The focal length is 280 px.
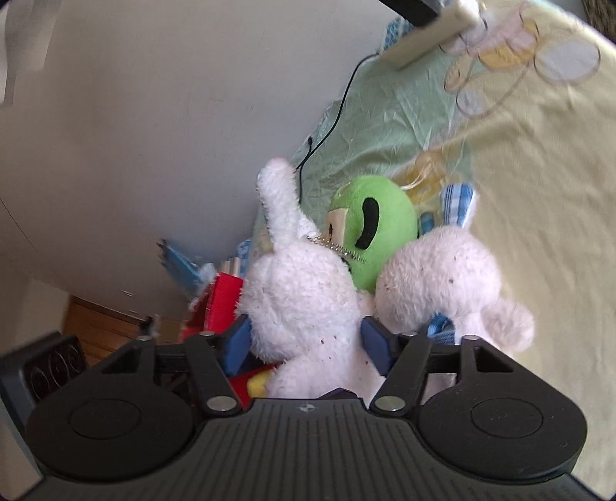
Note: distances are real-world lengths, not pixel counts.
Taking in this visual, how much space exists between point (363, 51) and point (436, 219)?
397 millimetres

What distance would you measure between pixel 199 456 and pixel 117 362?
0.155ft

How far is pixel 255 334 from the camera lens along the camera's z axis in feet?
0.451

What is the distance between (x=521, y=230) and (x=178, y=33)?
23.86 inches

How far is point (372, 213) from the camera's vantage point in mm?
177

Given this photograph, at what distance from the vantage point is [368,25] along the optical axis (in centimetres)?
38.1

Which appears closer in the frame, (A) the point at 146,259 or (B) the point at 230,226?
(B) the point at 230,226

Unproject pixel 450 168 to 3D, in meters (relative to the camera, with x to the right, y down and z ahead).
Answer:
(0.120, -0.069, 0.216)

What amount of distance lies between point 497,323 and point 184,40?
62.2cm

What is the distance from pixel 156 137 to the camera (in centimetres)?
62.2

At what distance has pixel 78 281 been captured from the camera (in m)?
1.659

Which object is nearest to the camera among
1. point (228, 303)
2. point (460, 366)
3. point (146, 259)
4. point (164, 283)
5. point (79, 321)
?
point (460, 366)

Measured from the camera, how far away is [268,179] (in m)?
0.135

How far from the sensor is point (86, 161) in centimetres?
67.0

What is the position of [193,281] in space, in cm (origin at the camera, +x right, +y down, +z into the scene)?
(-46.3, 12.9, 108.5)

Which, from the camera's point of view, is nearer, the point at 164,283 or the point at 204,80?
the point at 204,80

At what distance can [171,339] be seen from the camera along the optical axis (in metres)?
1.350

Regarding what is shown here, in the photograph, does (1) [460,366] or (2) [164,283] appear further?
(2) [164,283]

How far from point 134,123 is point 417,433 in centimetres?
78.2

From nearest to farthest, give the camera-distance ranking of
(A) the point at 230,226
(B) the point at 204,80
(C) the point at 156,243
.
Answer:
(B) the point at 204,80 → (A) the point at 230,226 → (C) the point at 156,243

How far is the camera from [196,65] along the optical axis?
461 mm

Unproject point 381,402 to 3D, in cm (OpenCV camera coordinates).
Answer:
(1.6, 3.4, 5.7)

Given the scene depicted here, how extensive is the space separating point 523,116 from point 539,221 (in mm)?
87
